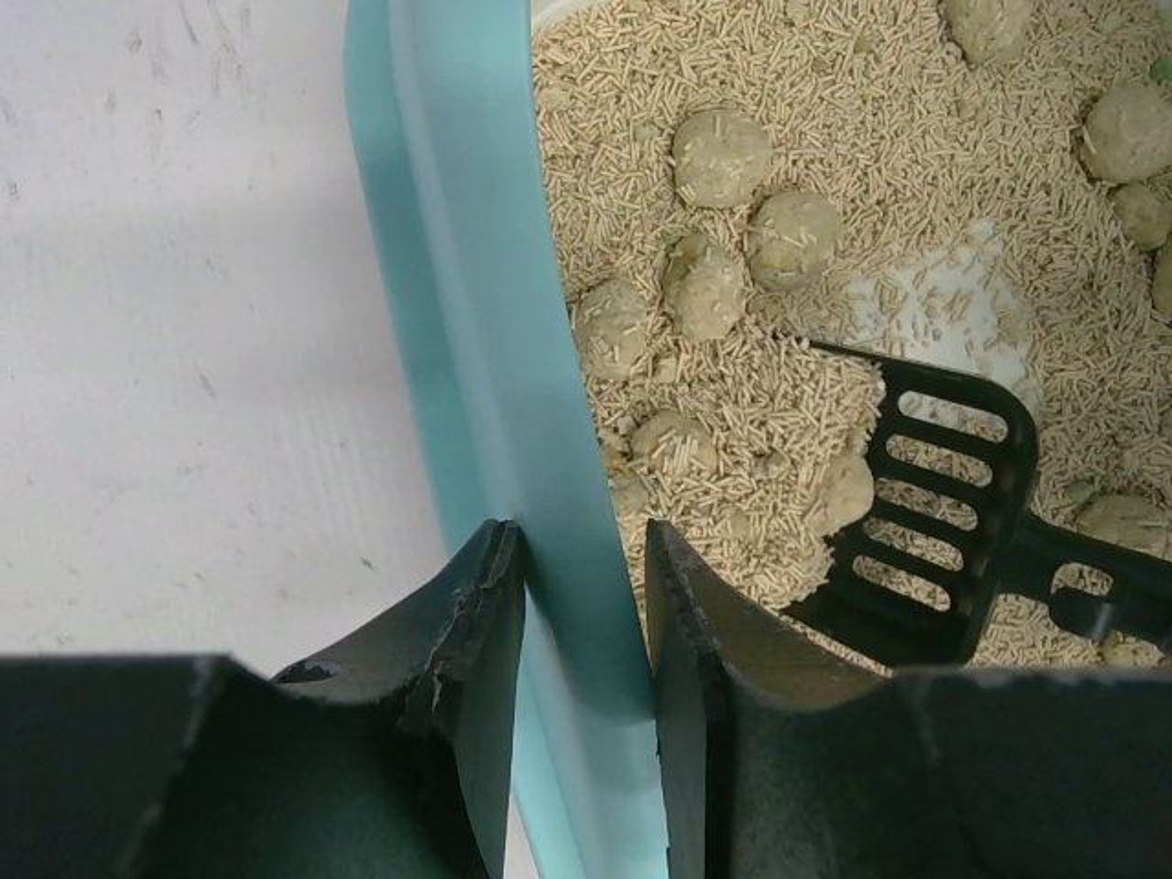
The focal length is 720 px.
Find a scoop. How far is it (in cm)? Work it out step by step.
Pixel: (1015, 553)
Opposite edges: (976, 643), (1008, 390)
Size in the image = √((1008 − 976)² + (643 − 390)²) = 255 px
Physical size ≈ 8.0 cm
Depth = focal length × physical size / size in the image = 720 × 8.0 / 255 = 22.6 cm
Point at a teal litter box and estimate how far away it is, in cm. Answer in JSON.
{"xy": [436, 72], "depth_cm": 11.4}
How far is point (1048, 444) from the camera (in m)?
0.28
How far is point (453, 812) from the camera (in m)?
0.07
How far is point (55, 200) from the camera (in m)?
0.25
